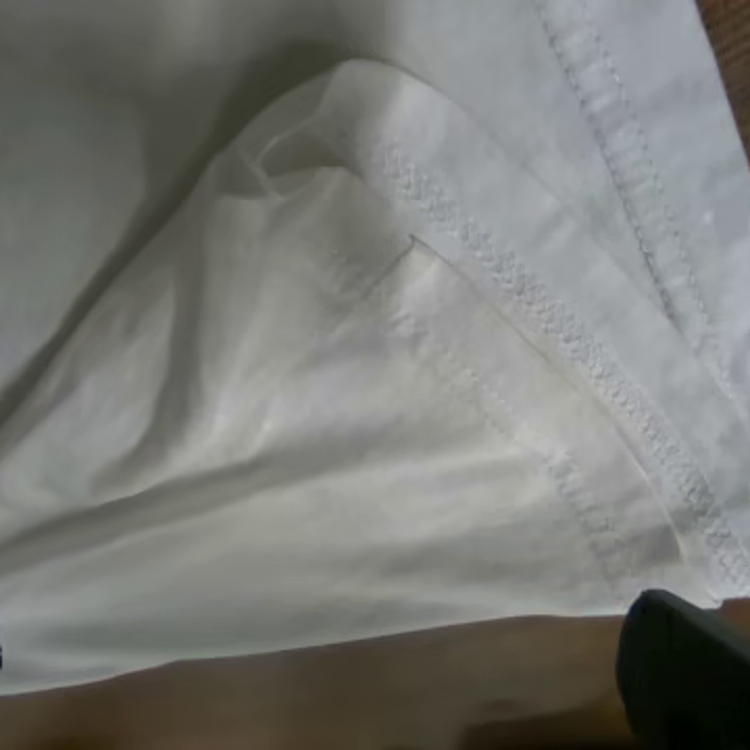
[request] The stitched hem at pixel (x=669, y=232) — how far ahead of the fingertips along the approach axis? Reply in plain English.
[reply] Roughly 2.1 inches ahead of the tips.
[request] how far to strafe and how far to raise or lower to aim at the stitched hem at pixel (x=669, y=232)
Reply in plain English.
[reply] Correction is 2.6 inches right and 1.7 inches up.
